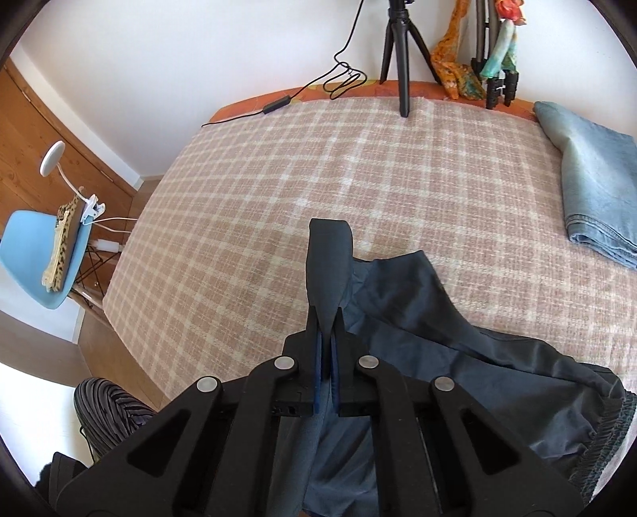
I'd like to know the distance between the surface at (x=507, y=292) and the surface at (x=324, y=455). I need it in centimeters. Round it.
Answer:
22 cm.
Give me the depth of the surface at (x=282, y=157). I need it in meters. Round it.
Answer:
0.36 m.
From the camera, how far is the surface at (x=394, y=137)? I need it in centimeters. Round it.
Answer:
31 cm.
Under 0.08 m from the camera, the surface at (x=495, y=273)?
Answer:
No.
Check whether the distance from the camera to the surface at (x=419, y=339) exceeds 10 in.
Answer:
No.
